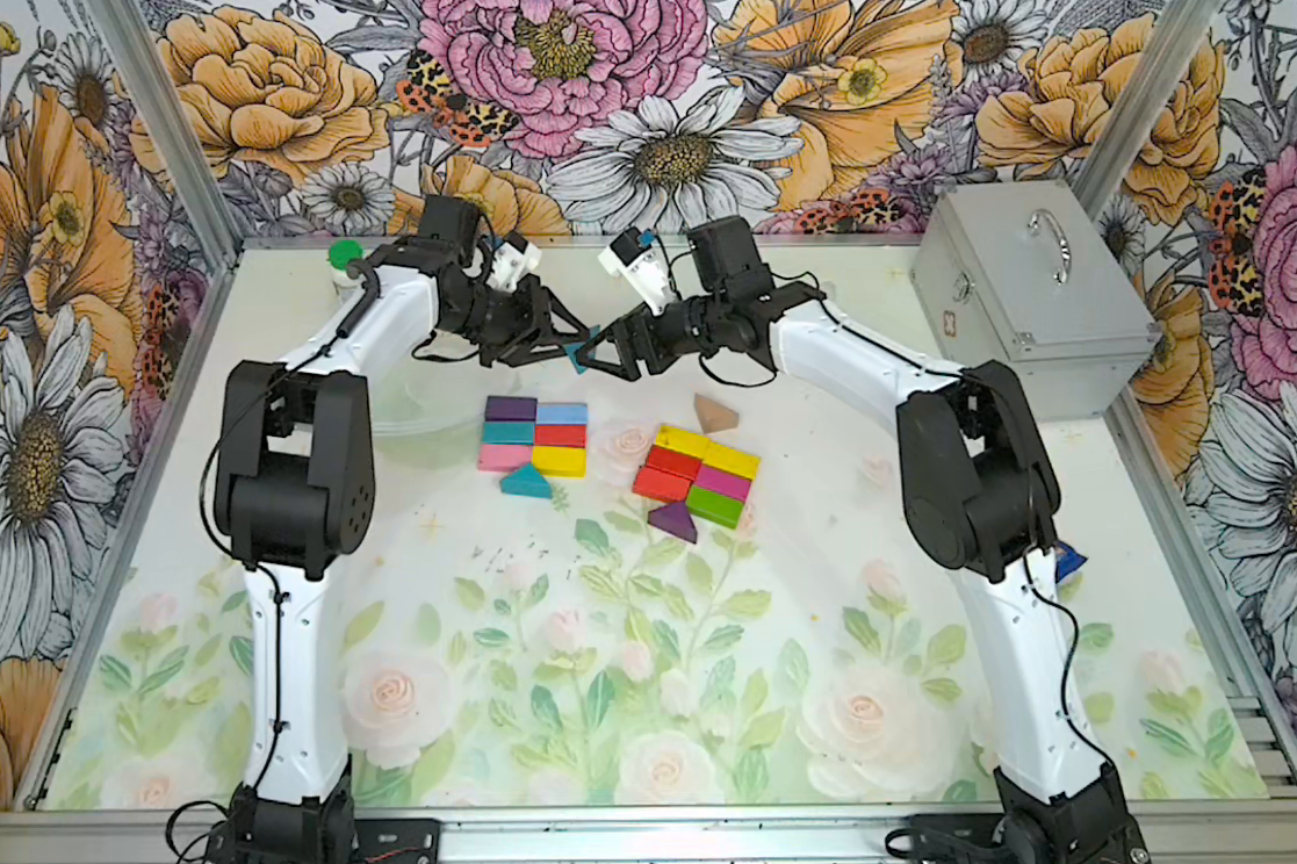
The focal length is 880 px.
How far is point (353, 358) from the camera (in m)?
0.633
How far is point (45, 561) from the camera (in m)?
0.881
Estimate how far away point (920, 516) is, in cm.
63.7
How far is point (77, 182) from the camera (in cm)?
94.3
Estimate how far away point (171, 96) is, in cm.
108.0
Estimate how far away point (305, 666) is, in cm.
61.9
